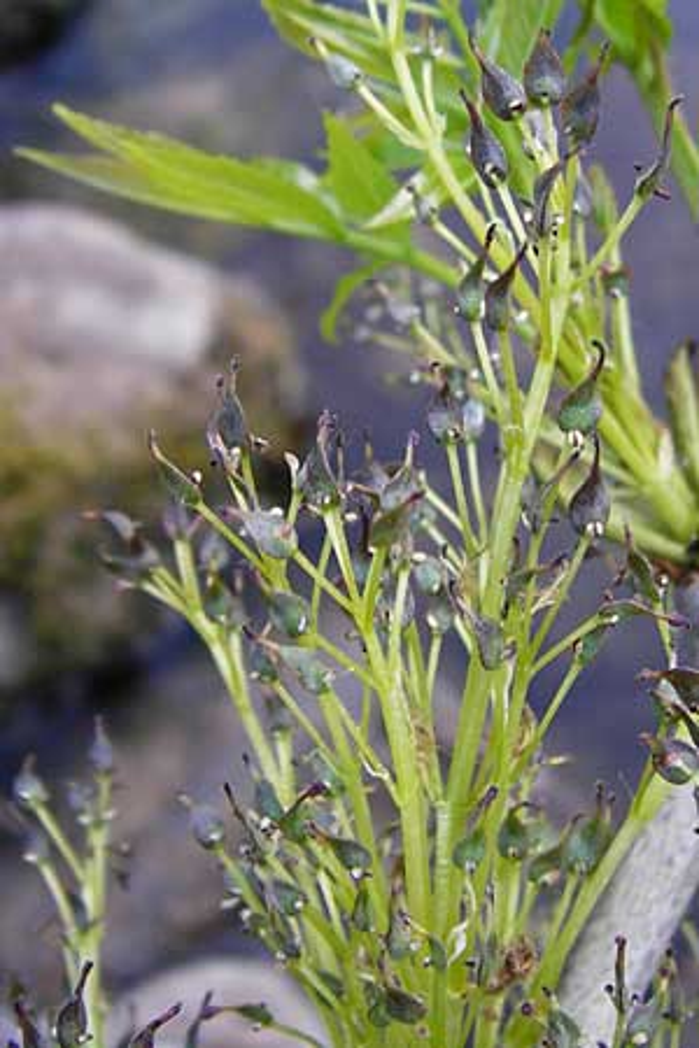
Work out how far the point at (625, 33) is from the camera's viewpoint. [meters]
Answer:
approximately 0.249 meters
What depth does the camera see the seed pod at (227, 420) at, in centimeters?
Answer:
approximately 19.4 centimeters
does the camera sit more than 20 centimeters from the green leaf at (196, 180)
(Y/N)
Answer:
Y
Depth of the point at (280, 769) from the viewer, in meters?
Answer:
approximately 0.222 meters
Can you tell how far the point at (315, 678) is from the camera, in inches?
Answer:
approximately 7.5 inches
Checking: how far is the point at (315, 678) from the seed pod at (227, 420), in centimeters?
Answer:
approximately 2.2 centimeters
